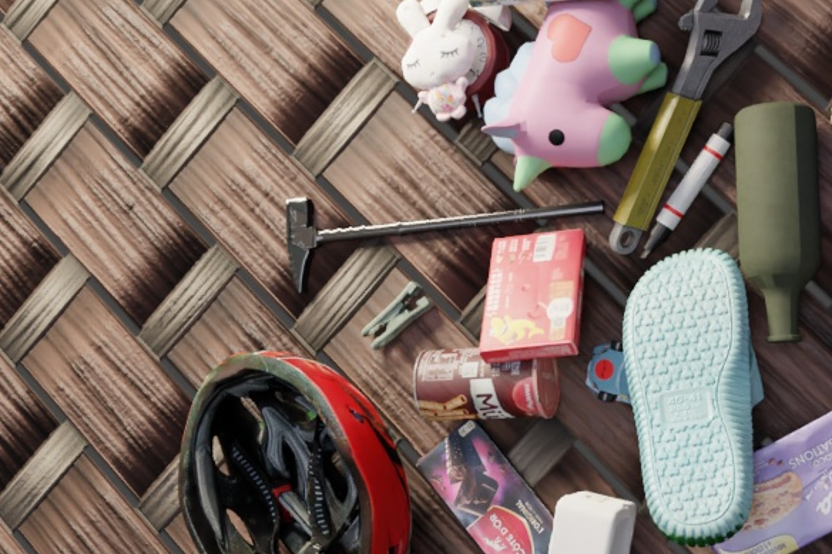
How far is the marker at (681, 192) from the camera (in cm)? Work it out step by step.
Opposite edges: (731, 124), (641, 257)
True size across the view ≈ 14.7 cm
Apparent size = √((731 − 641)² + (257 − 124)²) = 161 px
Focal length ≈ 1310 px
Depth = focal length × true size ÷ apparent size = 1310 × 14.7 ÷ 161 = 119.6 cm
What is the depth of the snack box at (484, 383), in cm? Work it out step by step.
Opposite edges: (413, 385), (559, 381)
True size across the view ≈ 13.5 cm
Apparent size = √((559 − 413)² + (385 − 381)²) = 146 px
Depth = focal length × true size ÷ apparent size = 1310 × 13.5 ÷ 146 = 121.1 cm
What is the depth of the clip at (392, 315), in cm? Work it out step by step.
Opposite edges: (365, 339), (423, 290)
True size across the view ≈ 7.4 cm
Apparent size = √((423 − 365)² + (339 − 290)²) = 76 px
Depth = focal length × true size ÷ apparent size = 1310 × 7.4 ÷ 76 = 127.6 cm
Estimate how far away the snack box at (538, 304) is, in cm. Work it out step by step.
Opposite edges: (533, 232), (533, 359)
True size across the view ≈ 11.6 cm
Apparent size = 359 − 232 = 127 px
Depth = focal length × true size ÷ apparent size = 1310 × 11.6 ÷ 127 = 119.7 cm
